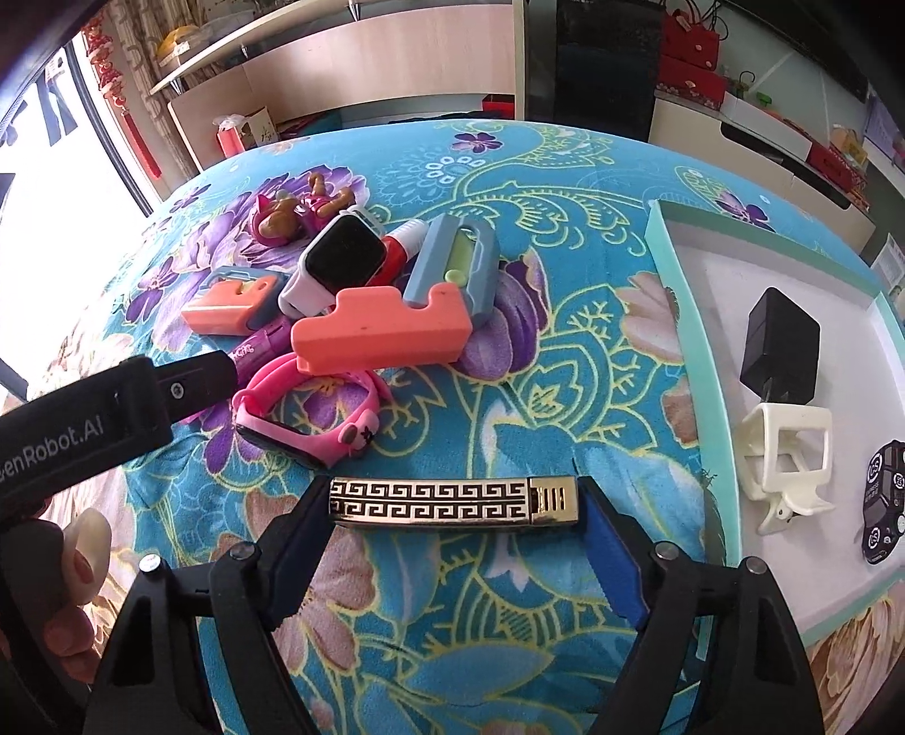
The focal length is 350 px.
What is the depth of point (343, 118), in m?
1.24
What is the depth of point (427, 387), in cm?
14.6
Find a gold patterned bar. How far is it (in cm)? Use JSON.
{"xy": [507, 501], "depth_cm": 10.1}
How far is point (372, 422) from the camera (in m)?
0.13
